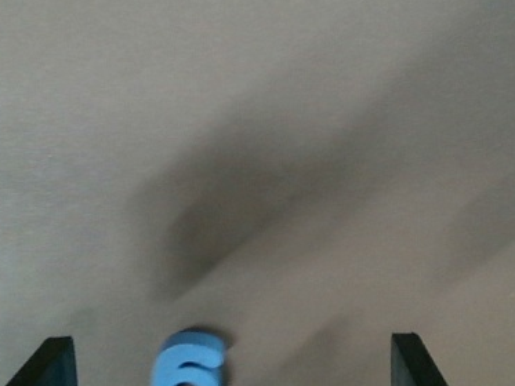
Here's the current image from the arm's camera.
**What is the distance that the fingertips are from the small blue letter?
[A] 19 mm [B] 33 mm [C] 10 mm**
B

